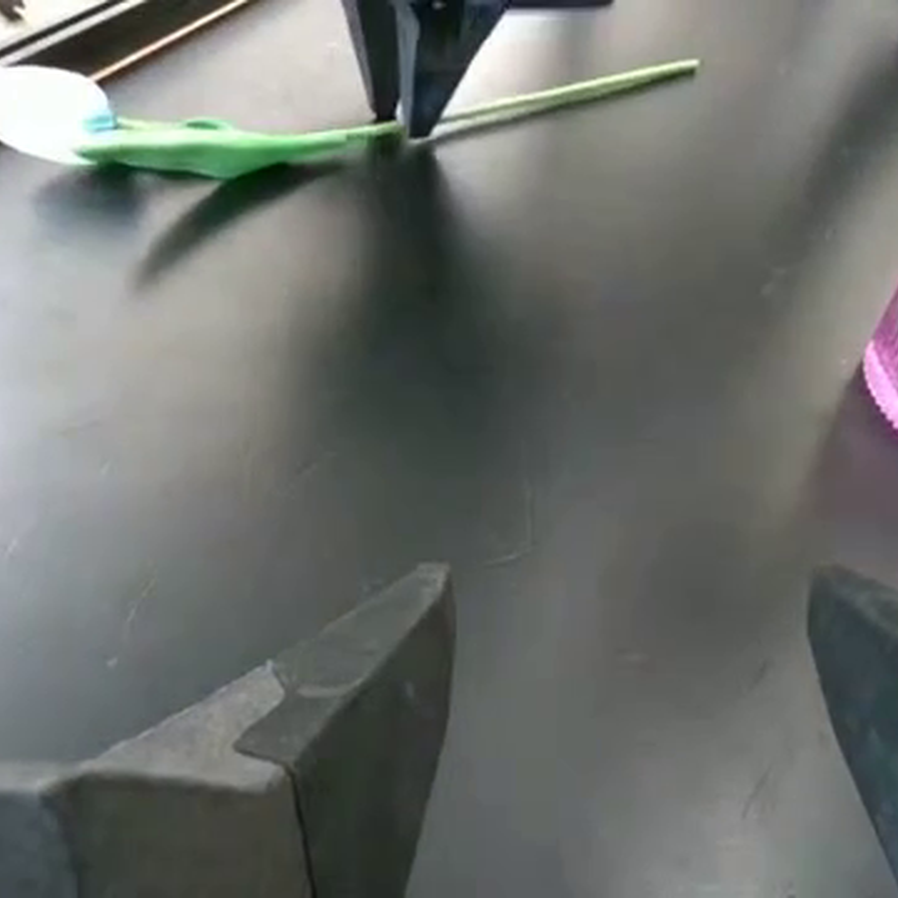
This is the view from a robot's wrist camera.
Q: Looking at the wrist camera feed, what's the up/down separation between the white-bud flower seen at x=208, y=138 and the gripper's pointing line? (in millimeters) Return JSON. Use signs: + is down.
A: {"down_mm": -66}
Q: The white-bud flower seen at x=208, y=138 — how far ahead of the fingertips along the approach axis? (in millimeters) Return JSON.
A: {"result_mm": 254}
Q: Right or left: which way to slide the gripper toward the white-bud flower seen at x=208, y=138? Return JSON.
A: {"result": "left"}
